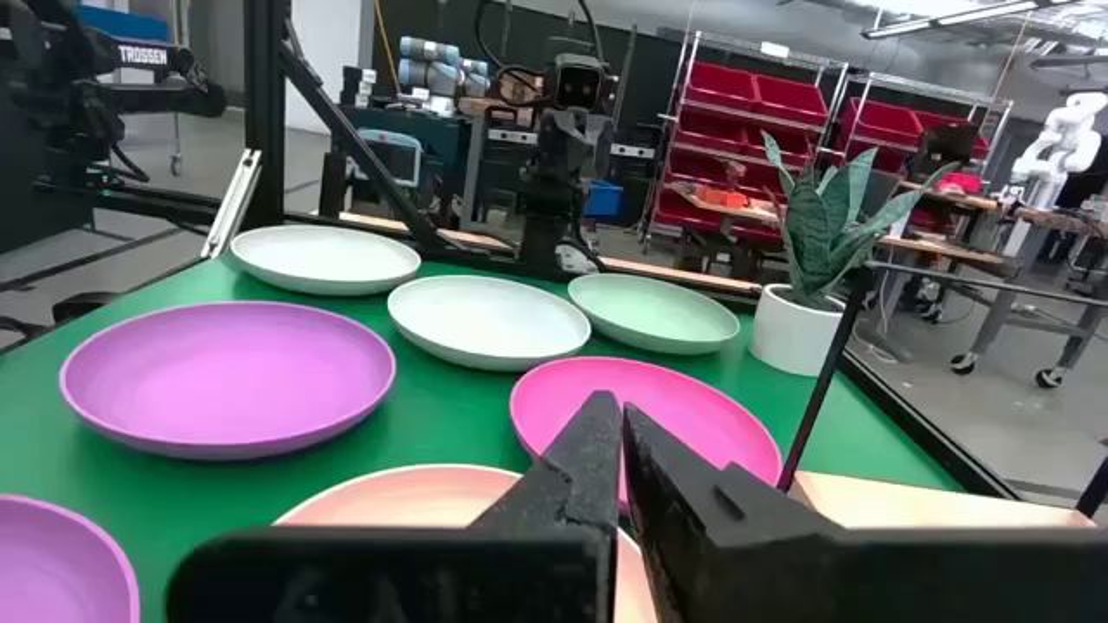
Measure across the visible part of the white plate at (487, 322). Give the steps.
True size ≈ 18.3 cm
Edge pixels: (390, 311), (589, 336)
Size in pixels = sqrt((589 - 390)^2 + (336 - 311)^2) = 201 px
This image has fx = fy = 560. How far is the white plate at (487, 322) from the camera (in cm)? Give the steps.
Depth = focal length * true size / size in pixels = 560 * 18.3 / 201 = 51.0 cm
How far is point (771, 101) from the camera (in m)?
2.937
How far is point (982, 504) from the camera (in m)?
0.340
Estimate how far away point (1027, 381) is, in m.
3.076
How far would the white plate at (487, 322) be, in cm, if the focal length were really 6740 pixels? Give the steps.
Depth = focal length * true size / size in pixels = 6740 * 18.3 / 201 = 613.6 cm
